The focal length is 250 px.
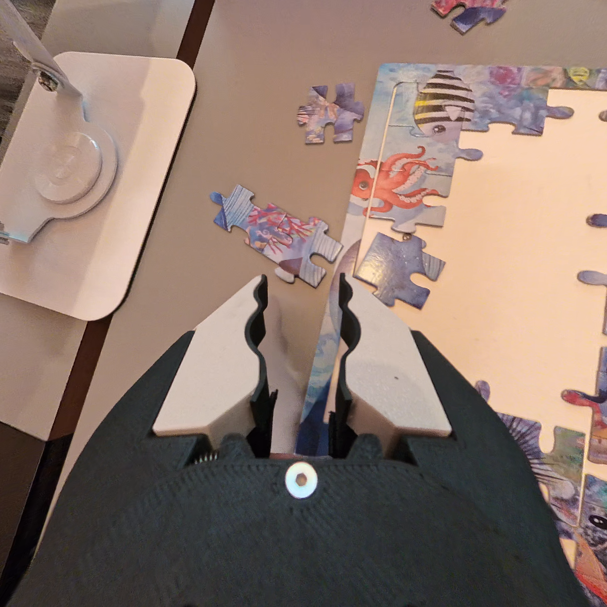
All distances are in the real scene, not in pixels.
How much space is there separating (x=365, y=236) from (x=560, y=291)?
116 mm

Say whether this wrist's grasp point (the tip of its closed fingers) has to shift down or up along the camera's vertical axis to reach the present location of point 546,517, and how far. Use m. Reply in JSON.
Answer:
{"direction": "down", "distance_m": 0.055}

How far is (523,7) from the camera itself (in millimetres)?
174

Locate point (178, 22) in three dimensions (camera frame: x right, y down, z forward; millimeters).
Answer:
(-110, -248, 224)

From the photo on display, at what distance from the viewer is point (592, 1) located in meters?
0.166

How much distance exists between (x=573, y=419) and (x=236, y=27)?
1.198 ft

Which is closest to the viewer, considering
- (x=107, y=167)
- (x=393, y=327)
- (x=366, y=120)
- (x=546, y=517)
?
(x=546, y=517)

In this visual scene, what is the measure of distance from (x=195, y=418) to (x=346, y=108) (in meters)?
0.218

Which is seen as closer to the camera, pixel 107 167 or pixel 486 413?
pixel 486 413

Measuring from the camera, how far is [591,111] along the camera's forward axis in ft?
0.517

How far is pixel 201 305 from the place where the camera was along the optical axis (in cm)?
18.4

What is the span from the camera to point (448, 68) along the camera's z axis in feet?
0.580

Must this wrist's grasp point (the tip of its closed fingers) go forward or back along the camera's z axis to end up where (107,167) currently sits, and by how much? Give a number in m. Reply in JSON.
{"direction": "forward", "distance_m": 0.054}

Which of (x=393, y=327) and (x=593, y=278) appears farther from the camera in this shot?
(x=593, y=278)

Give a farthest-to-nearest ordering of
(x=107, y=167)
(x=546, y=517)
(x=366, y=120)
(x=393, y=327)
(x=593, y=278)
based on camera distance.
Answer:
1. (x=107, y=167)
2. (x=366, y=120)
3. (x=593, y=278)
4. (x=393, y=327)
5. (x=546, y=517)

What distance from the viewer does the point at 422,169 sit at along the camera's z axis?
17.0 cm

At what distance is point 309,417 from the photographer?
0.162 m

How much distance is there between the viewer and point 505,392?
0.478ft

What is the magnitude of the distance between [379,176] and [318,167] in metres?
0.044

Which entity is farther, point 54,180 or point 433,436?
point 54,180

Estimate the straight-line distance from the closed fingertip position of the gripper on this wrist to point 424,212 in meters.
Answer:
0.091

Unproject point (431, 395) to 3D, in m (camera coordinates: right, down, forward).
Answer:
(0.035, 0.025, 0.070)

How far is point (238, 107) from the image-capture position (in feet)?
0.663

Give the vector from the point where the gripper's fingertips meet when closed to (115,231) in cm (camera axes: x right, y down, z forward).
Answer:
(-14.8, -4.1, 4.9)

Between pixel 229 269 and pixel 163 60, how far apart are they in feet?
0.642

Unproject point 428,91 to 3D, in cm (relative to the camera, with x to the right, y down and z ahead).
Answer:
(8.7, -14.7, 17.7)

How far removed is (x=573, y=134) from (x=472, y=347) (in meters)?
0.148
